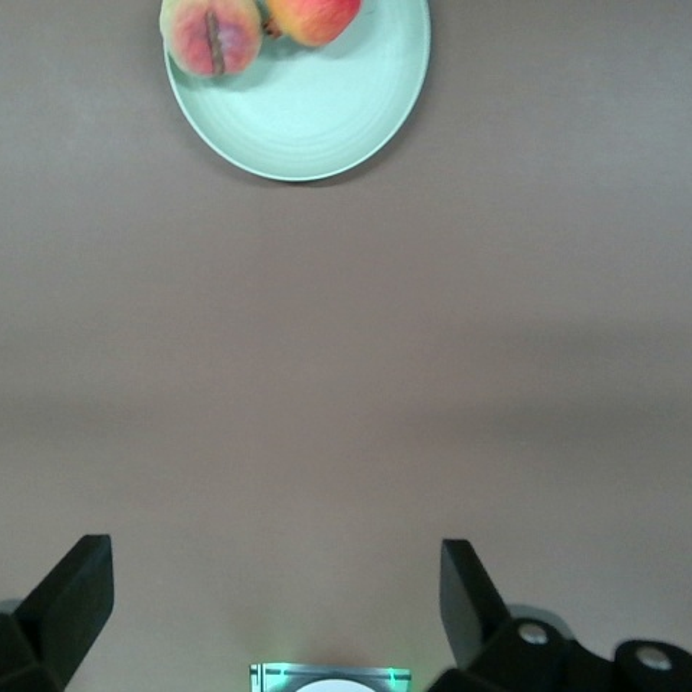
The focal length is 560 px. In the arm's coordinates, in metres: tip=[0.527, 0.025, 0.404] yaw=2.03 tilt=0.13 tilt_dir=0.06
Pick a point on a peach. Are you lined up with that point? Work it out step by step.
Peach: at (214, 36)
Going straight down, the gripper lands at: (322, 313)
Gap right in the image ≈ -0.082 m
Gap up in the image ≈ 0.235 m
Image right, in the arm's axes = (cos(yaw), sin(yaw)) = (cos(2.03), sin(2.03)) = (-0.443, 0.896)
Image up, in the arm's axes = (-sin(yaw), cos(yaw)) = (-0.896, -0.443)
Move = gap right × image right + gap up × image up = -0.082 × (-0.443, 0.896) + 0.235 × (-0.896, -0.443) = (-0.174, -0.178) m
Goal = tip + move = (0.527, 0.025) + (-0.174, -0.178) = (0.353, -0.153) m
Length of the move = √((-0.174)² + (-0.178)²) = 0.249 m
Lined up (within 0.02 m)? 0.249 ≥ 0.02, so no
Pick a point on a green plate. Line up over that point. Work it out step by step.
Green plate: at (306, 114)
Going straight down, the gripper lands at: (322, 313)
Gap right in the image ≈ -0.013 m
Gap up in the image ≈ 0.184 m
Image right, in the arm's axes = (cos(yaw), sin(yaw)) = (cos(2.03), sin(2.03)) = (-0.443, 0.896)
Image up, in the arm's axes = (-sin(yaw), cos(yaw)) = (-0.896, -0.443)
Move = gap right × image right + gap up × image up = -0.013 × (-0.443, 0.896) + 0.184 × (-0.896, -0.443) = (-0.159, -0.093) m
Goal = tip + move = (0.527, 0.025) + (-0.159, -0.093) = (0.368, -0.068) m
Length of the move = √((-0.159)² + (-0.093)²) = 0.184 m
Already lined up (within 0.02 m)? 0.184 ≥ 0.02, so no
